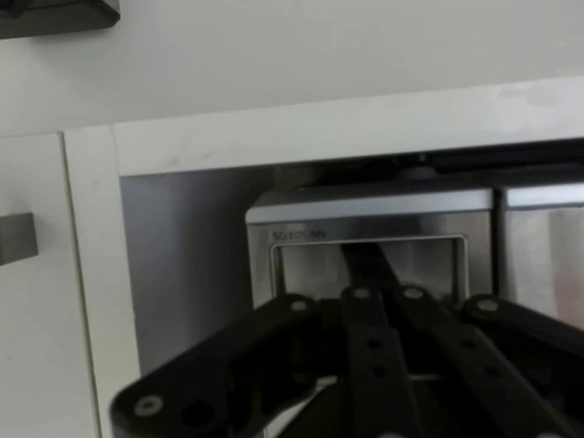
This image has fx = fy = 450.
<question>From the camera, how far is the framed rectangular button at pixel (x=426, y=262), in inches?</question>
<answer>6.2 inches.</answer>
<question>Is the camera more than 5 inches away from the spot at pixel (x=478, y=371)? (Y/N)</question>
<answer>N.</answer>
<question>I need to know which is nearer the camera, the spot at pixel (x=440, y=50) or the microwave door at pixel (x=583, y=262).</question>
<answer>The microwave door at pixel (x=583, y=262).</answer>
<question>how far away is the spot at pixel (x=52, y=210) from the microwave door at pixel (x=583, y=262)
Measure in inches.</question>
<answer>7.3 inches.</answer>
